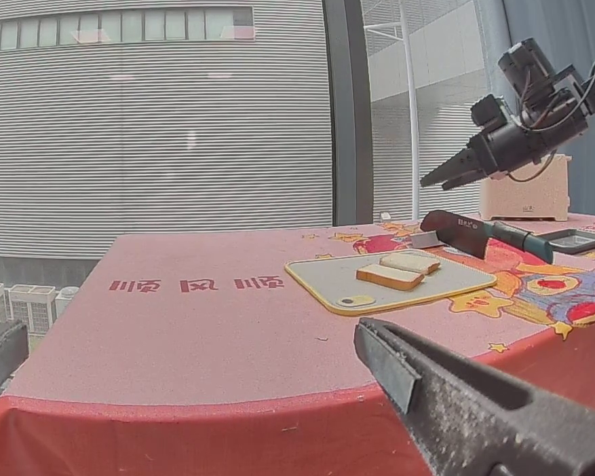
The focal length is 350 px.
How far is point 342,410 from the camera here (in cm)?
26.1

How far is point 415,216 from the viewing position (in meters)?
1.401

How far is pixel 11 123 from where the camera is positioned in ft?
2.884

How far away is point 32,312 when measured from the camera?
105.0cm

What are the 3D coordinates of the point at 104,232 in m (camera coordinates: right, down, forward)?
(-0.627, 0.003, 1.070)

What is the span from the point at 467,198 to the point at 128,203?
4.286 feet

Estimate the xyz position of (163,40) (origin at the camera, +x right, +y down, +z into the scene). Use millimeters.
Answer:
(-413, -643, 986)

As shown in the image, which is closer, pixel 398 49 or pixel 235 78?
pixel 235 78

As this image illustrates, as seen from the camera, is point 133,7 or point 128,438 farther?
point 133,7

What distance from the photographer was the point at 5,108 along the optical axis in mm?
858

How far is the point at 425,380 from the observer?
0.090 m

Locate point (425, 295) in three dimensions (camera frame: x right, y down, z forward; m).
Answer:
(0.157, 0.072, 0.456)

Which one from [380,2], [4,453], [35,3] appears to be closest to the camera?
[4,453]

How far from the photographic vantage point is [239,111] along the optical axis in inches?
44.40

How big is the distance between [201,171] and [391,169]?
0.688 meters

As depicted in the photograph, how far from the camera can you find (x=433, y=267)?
54.3cm

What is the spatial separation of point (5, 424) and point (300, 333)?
0.263 m

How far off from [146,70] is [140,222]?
0.514 m

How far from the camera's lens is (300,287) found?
0.487 m

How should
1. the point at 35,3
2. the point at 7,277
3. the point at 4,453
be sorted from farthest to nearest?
the point at 7,277 > the point at 35,3 > the point at 4,453

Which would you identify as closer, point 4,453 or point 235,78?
point 4,453

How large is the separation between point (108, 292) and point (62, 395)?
0.217 metres

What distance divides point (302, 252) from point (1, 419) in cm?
52.1
